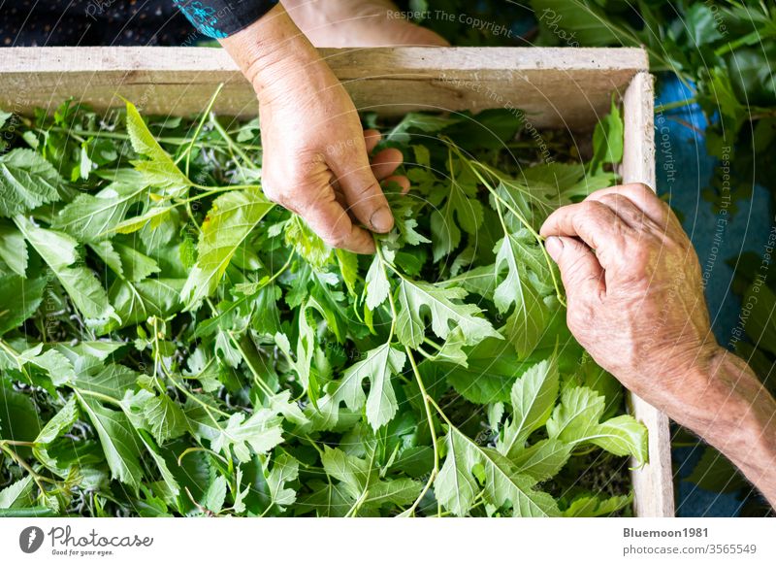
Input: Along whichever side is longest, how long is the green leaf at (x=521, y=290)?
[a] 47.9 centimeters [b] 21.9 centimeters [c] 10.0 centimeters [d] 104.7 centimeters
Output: [c] 10.0 centimeters
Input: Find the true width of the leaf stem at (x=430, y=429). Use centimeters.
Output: 0.3 centimeters
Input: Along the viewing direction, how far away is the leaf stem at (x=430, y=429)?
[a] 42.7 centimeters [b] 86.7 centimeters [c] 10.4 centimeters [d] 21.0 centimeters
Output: [b] 86.7 centimeters
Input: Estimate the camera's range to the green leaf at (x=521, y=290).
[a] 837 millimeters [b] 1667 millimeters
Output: [a] 837 millimeters
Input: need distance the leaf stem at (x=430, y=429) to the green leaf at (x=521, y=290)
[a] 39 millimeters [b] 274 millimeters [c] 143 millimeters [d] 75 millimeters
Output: [c] 143 millimeters
